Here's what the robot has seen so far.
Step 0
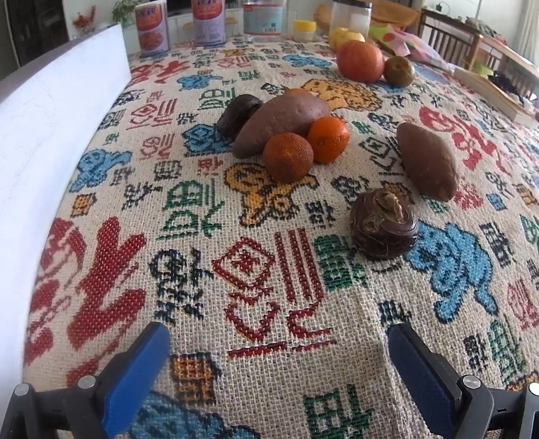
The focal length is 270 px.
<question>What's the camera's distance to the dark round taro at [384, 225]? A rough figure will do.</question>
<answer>I'd estimate 0.13 metres.</answer>
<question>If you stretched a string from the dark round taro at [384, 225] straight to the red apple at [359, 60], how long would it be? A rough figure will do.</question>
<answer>They're about 0.27 metres apart.</answer>
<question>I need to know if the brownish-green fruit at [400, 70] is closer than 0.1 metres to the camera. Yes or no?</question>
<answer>No</answer>
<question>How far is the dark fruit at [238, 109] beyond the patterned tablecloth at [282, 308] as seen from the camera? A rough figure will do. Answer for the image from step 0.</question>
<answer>Roughly 0.07 metres.</answer>
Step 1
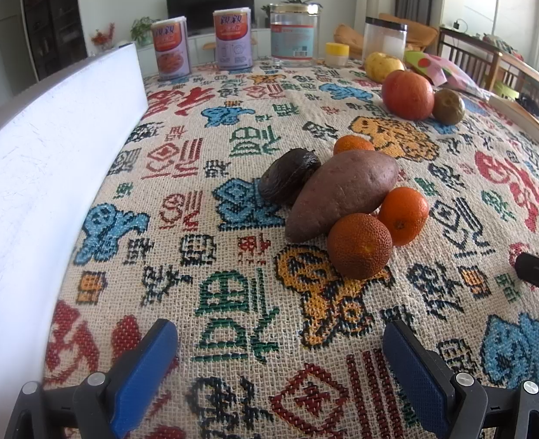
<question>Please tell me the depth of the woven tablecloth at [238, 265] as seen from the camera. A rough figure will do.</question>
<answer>Somewhere near 0.14 metres.</answer>
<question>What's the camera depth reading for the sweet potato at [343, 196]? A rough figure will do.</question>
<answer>Roughly 0.13 metres from the viewpoint.</answer>
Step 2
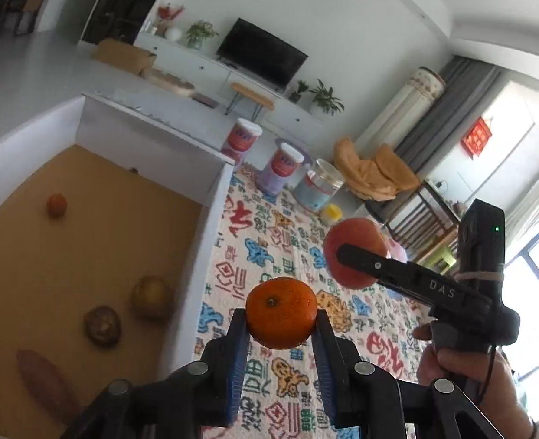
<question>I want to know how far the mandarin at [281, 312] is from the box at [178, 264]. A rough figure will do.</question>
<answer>My estimate is 0.29 metres.</answer>
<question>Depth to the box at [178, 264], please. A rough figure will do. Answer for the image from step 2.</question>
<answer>About 0.36 metres.</answer>
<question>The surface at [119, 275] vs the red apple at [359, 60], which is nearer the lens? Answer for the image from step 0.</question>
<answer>Pretty sure it's the surface at [119, 275].</answer>
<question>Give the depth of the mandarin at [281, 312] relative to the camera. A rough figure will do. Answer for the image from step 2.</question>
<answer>Maybe 0.10 metres.</answer>
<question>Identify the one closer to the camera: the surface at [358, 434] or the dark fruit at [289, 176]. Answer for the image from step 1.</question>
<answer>It looks like the surface at [358, 434] is nearer.</answer>
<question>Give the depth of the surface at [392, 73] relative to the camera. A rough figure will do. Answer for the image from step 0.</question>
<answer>I'd say 0.30 metres.</answer>
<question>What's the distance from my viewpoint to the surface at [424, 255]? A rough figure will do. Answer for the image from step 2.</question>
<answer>That's 2.03 metres.</answer>
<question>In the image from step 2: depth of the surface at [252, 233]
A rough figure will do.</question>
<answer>About 0.51 metres from the camera.</answer>
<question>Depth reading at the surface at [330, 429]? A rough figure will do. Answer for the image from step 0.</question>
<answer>I'd estimate 0.08 metres.</answer>
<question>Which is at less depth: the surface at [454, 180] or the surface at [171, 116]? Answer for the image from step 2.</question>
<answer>the surface at [171, 116]</answer>
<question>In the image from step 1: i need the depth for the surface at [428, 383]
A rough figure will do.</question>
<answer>I'd say 0.06 metres.</answer>
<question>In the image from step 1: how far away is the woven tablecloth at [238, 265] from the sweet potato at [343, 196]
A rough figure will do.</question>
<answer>Just about 0.06 metres.</answer>
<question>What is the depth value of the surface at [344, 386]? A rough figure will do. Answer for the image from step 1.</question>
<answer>0.09 metres.</answer>
